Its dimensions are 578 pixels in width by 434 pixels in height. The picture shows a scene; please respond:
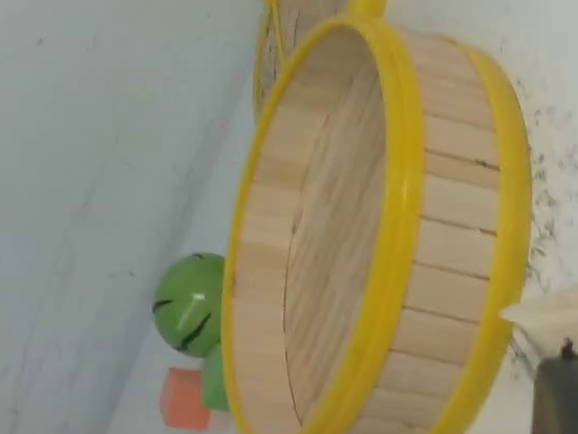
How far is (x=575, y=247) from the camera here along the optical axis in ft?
1.22

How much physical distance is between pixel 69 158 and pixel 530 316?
0.67 m

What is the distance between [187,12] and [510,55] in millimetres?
458

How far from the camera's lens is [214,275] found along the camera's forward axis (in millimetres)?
694

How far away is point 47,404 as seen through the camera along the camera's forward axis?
1158mm

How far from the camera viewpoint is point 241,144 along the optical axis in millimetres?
850

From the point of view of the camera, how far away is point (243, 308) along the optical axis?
0.57m

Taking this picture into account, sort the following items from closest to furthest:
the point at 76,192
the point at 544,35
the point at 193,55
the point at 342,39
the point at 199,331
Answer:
the point at 544,35 → the point at 342,39 → the point at 199,331 → the point at 193,55 → the point at 76,192

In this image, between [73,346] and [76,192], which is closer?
[76,192]

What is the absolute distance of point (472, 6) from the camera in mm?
483

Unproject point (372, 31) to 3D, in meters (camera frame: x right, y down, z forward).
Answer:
(0.038, -0.085, 0.430)

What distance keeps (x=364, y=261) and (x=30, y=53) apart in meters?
0.48

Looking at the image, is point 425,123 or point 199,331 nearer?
point 425,123

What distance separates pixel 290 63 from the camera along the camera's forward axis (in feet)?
1.76

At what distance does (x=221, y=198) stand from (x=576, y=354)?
1.859ft

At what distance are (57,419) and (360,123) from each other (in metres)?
0.79

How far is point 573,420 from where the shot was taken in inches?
3.70

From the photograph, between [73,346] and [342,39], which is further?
[73,346]

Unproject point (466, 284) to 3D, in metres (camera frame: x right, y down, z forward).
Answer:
(0.073, 0.028, 0.392)

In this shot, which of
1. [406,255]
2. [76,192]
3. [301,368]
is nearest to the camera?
[406,255]

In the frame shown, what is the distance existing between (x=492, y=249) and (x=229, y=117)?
1.805 ft

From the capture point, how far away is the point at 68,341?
1.09 metres

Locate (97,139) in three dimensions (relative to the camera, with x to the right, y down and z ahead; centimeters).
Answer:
(-18.5, -7.5, 91.7)
